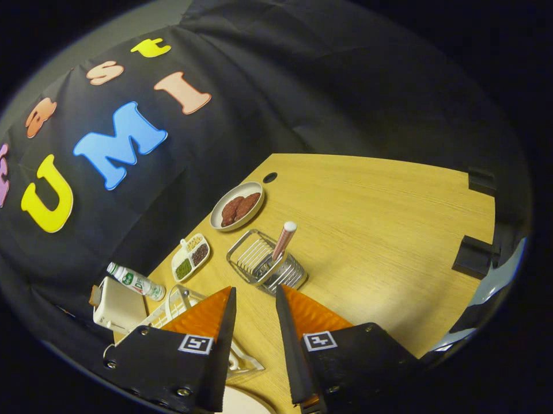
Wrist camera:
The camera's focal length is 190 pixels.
how far away is the wooden table at (389, 229) from the camera in this shot
In metres, please. 0.262
how far away is the spot at (227, 80) from the camera in this shot
In metres, please. 0.741
how far away is the spot at (264, 318) from the camera in this shot
In metres, please. 0.249
how far away is the spot at (370, 171) from the camera in this shot
In metres, please. 0.389
how far away is the spot at (289, 84) from the camera in this shot
In metres, please. 0.675
how far away is the spot at (308, 225) from the camera in this shot
In metres, please. 0.370
Give me the range from the camera to the spot at (312, 287). In metres, please. 0.258
